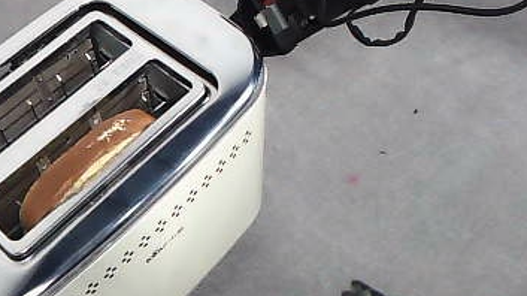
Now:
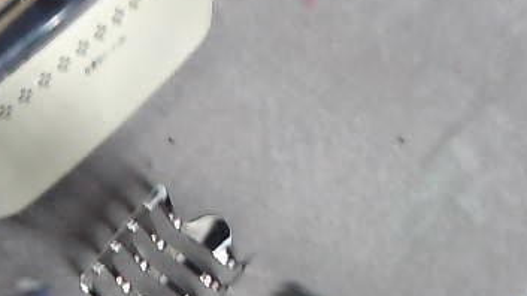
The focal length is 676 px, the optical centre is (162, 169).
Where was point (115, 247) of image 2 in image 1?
out of view
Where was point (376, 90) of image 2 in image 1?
[429, 266]
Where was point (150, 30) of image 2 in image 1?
[206, 219]
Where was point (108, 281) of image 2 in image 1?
out of view
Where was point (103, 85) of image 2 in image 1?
[163, 272]
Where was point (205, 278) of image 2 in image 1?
out of view
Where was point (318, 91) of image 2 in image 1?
[370, 268]
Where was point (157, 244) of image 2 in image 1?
out of view
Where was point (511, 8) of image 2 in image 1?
out of view
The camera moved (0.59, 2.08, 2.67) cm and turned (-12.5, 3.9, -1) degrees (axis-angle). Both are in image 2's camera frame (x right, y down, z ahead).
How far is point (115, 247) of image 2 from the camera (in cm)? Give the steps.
Match in image 1: out of view, so can't triangulate
Depth by eye ≈ 47.5 cm
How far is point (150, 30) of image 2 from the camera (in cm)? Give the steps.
Match in image 1: (206, 219)
Lens distortion: small
Without the rotation = (206, 219) rotated by (12.5, -3.9, 1) degrees = (160, 71)
Shift in y = 71 - 30 = 41 px
Pixels from centre = 71 - 169 = -98 px
Depth = (focal length * move down - pixels from centre * move ahead) / shift = (676 * 2.08 - (-98) * 2.67) / 41 = (1406.08 - (-261.66)) / 41 = 1667.74 / 41 = 40.7 cm
